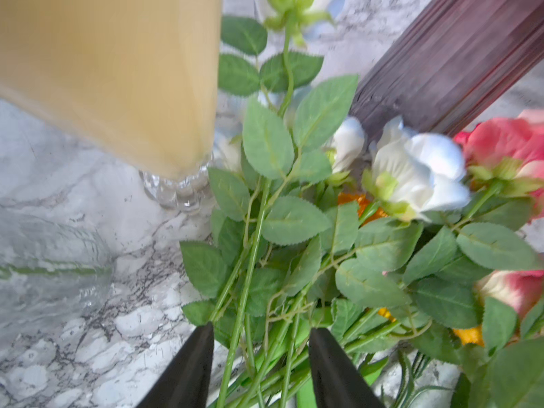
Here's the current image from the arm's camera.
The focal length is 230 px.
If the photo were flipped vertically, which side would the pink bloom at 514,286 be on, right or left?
right
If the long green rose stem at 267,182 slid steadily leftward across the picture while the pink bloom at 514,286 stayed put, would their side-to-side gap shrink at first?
no
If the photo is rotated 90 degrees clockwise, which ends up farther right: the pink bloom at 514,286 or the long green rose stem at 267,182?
the long green rose stem
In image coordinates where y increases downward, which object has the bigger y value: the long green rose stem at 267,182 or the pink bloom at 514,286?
the pink bloom
